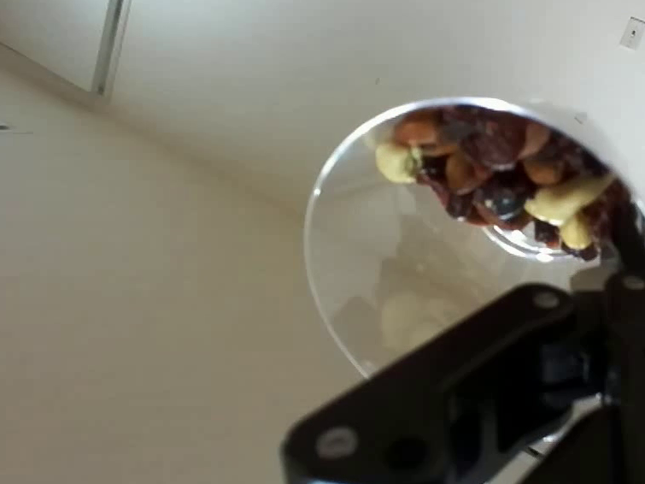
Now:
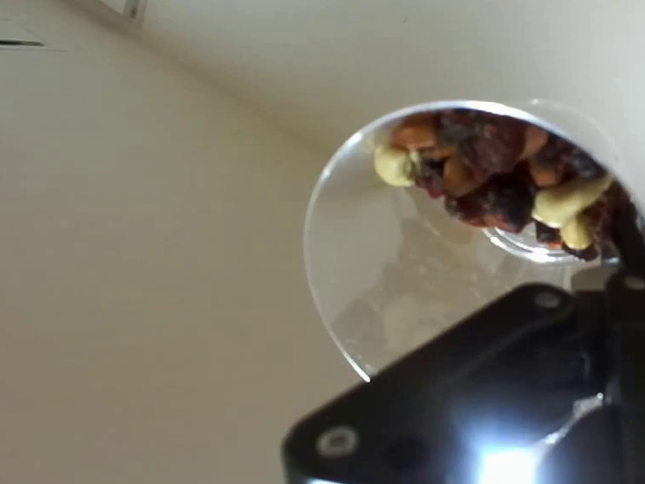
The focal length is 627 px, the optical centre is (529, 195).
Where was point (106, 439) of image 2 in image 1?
out of view
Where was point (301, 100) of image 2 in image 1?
[276, 166]
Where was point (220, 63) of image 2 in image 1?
[191, 134]
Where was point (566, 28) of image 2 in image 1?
[537, 81]
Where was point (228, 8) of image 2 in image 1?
[198, 79]
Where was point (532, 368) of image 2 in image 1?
on the gripper
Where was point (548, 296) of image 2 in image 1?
on the gripper
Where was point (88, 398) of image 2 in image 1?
out of view
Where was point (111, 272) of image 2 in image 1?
[82, 361]
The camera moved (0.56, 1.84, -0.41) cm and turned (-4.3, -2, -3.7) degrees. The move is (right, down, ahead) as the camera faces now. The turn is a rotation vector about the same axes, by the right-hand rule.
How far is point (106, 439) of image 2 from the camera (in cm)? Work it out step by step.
Same point in image 1: out of view, so can't triangulate
Depth by eye ≈ 94.8 cm
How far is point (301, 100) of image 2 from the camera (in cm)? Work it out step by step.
Same point in image 1: (276, 166)
Lens distortion: small
Without the rotation = (276, 166) rotated by (4.3, 2, 3.7) degrees = (303, 104)
Disparity in y = 104 - 100 = 4 px, too small to triangulate
Depth by eye ≈ 263.8 cm
